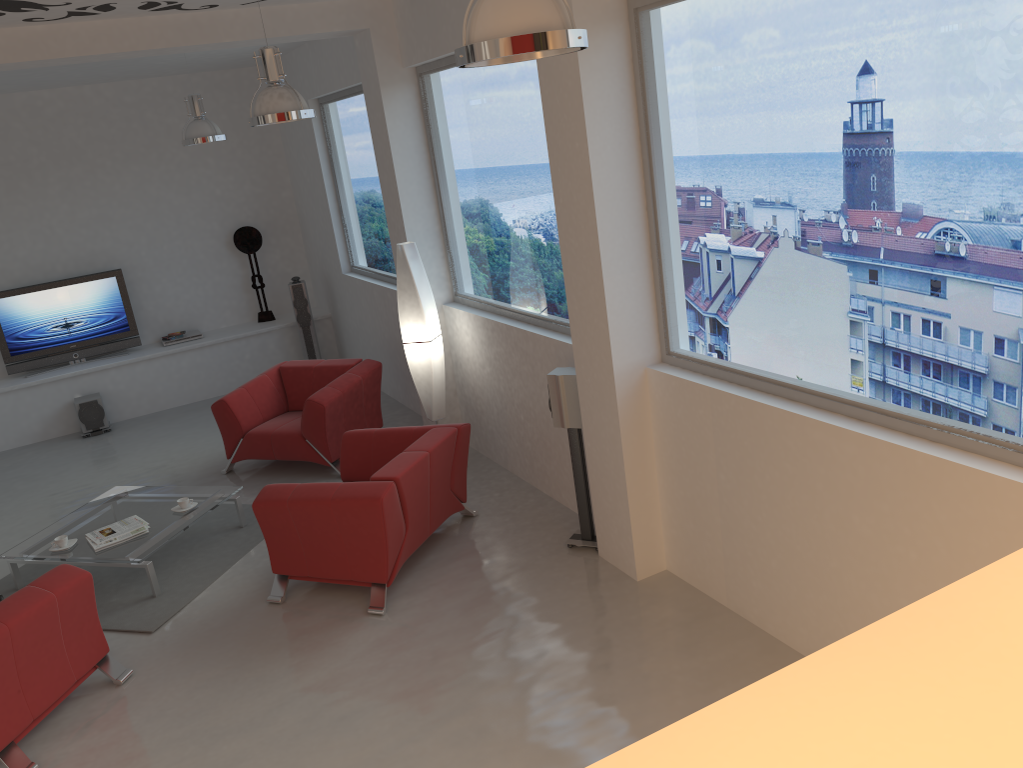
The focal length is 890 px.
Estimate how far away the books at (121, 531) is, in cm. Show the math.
Endpoints: (89, 544), (147, 521)
Physical size ≈ 40.9 cm
Apparent size = √((147 − 89)² + (544 − 521)²) = 62 px
Distance = focal length × physical size ÷ apparent size = 890 × 40.9 ÷ 62 = 587.1 cm
